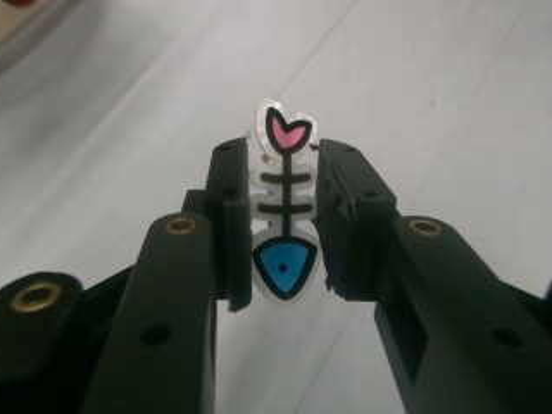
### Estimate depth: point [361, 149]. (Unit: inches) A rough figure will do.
8 in, roughly.

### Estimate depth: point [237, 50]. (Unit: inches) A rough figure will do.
9 in, roughly.

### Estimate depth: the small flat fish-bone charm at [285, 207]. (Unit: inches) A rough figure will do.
4 in, roughly.

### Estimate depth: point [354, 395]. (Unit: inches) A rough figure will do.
6 in, roughly.

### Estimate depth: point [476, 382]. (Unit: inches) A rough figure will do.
2 in, roughly.

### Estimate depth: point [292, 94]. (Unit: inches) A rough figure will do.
8 in, roughly.

